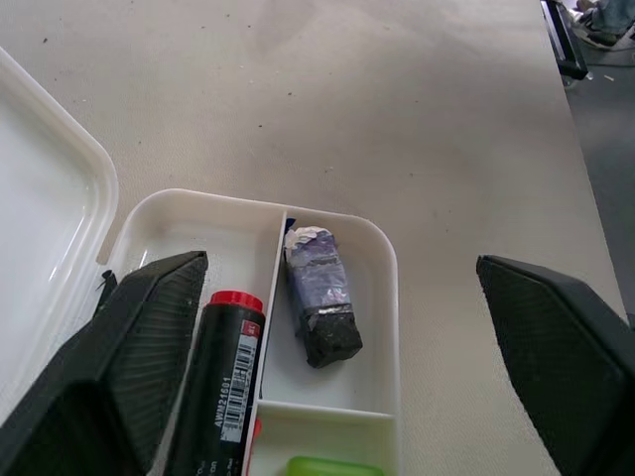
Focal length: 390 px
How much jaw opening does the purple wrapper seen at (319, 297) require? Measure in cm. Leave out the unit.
2.0
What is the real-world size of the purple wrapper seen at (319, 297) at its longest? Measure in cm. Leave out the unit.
4.8
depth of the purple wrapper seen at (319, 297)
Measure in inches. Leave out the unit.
5.1
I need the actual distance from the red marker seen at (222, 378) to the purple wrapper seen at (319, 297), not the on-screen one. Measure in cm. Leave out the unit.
4.0
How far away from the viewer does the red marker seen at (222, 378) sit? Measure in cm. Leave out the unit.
10.9
